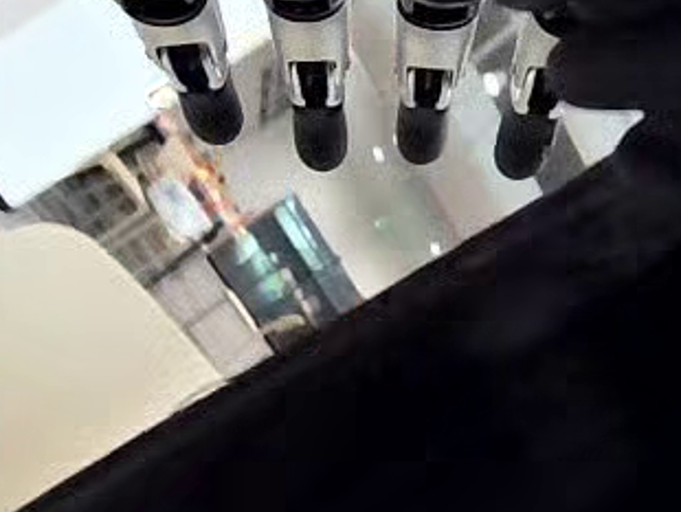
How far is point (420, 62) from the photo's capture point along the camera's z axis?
17.1 cm

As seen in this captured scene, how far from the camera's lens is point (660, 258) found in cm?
9.1

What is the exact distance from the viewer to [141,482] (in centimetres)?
10.9

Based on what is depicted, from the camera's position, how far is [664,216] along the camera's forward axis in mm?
67

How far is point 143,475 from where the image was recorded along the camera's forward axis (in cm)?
11.0
